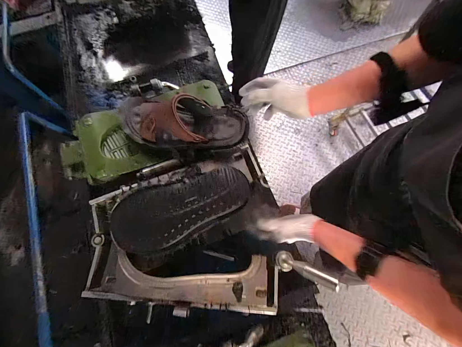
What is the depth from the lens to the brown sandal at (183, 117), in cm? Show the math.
Edges: (122, 121), (248, 121)
Physical size across the line of sight ≈ 26.7 cm
Size in pixels = 248 − 122 = 126 px
Focal length ≈ 220 px
Distance = focal length × physical size ÷ size in pixels = 220 × 26.7 ÷ 126 = 46.6 cm
